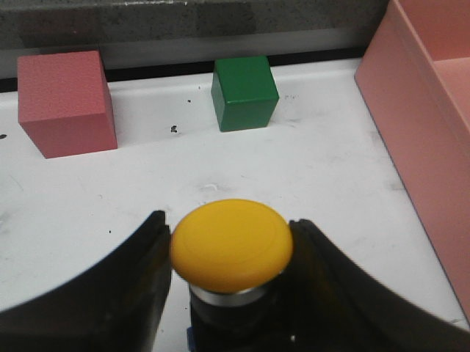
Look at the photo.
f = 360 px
How wide is the yellow-capped push-button where the fingers would close on it?
A: 1.4 in
B: 1.0 in
A
The pink bin at (413, 72) and the yellow-capped push-button: which is further from the camera?
A: the pink bin
B: the yellow-capped push-button
A
